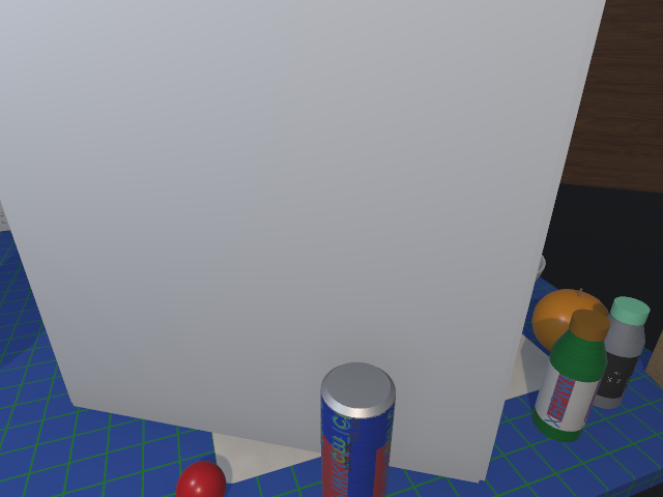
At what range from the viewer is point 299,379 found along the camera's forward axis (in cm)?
38.4

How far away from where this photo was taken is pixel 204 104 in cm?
29.1

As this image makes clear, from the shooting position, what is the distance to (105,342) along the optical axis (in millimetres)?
414

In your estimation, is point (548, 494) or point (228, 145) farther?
point (548, 494)

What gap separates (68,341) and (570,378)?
463mm

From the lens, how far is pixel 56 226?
0.364 metres

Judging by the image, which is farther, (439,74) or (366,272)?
(366,272)

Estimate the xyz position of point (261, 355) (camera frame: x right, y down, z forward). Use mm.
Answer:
(-59, 91, 381)

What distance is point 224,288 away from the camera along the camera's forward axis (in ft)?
1.169

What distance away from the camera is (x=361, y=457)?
1.022 feet

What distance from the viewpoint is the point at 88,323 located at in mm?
408

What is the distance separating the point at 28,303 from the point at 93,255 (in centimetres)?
35.9

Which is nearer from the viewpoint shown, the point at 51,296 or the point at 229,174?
the point at 229,174

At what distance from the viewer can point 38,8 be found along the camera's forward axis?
286 mm

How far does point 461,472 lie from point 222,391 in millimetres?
224

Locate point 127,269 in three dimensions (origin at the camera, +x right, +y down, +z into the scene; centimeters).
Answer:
(-16.7, 1.7, 36.9)

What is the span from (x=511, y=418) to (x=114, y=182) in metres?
0.429

